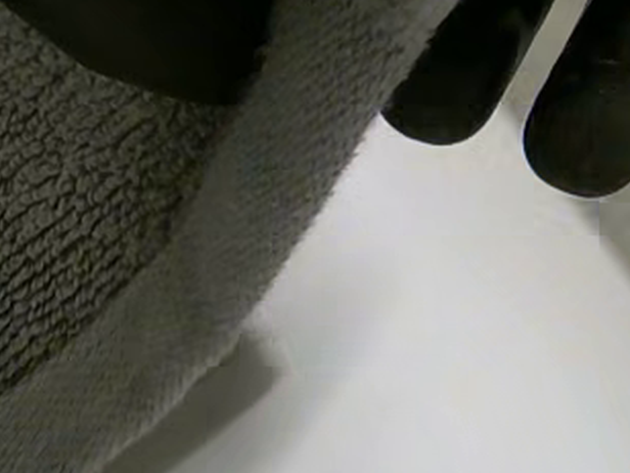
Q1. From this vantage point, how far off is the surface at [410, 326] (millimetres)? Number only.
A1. 317

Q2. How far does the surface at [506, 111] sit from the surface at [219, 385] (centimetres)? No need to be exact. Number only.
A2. 39

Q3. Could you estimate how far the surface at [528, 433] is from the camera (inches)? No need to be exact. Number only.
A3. 13

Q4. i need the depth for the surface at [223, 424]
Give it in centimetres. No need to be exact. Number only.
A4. 23

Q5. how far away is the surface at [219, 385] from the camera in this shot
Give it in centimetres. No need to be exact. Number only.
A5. 23

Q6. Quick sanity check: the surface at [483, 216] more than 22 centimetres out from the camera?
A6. yes

